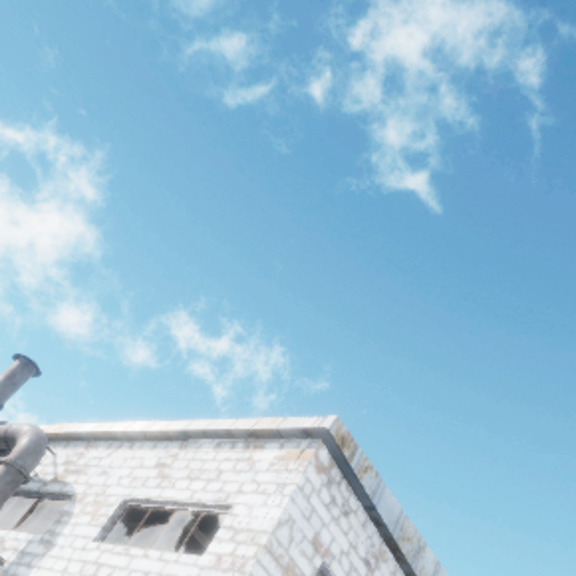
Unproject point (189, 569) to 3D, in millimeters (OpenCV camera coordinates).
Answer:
(-1585, 4547, 9713)

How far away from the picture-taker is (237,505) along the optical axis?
10.5 m

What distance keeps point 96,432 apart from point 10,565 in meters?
3.36

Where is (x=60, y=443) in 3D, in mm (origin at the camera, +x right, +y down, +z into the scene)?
(-5510, 3911, 15501)

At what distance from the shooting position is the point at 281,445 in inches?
446

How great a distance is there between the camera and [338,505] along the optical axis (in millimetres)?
11097

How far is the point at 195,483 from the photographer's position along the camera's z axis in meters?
11.6

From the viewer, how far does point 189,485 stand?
38.1 ft

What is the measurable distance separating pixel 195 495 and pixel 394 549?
425 cm

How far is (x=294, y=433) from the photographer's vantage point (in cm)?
1121

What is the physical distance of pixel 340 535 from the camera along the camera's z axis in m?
11.0

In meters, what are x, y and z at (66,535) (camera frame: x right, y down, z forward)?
(-4.32, 4.90, 12.12)

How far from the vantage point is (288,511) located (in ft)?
32.7

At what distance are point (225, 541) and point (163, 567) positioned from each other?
3.80 ft

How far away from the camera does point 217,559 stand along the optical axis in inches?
378

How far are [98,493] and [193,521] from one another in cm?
254

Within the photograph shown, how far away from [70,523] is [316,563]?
17.2ft
